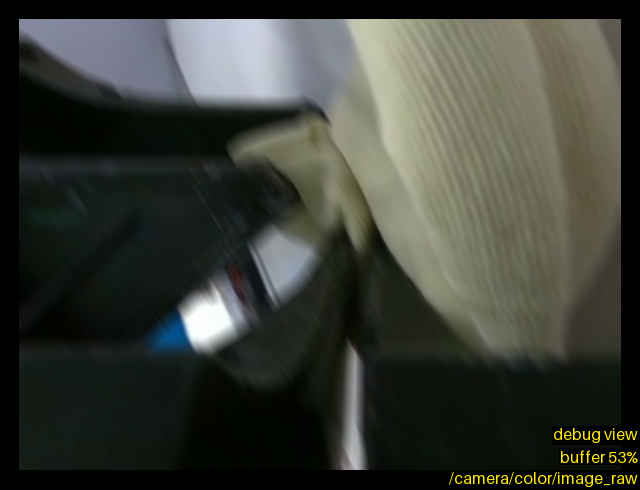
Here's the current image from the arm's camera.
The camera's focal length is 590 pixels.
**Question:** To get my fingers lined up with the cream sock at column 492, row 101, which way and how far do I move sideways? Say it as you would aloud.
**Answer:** Right two centimetres.

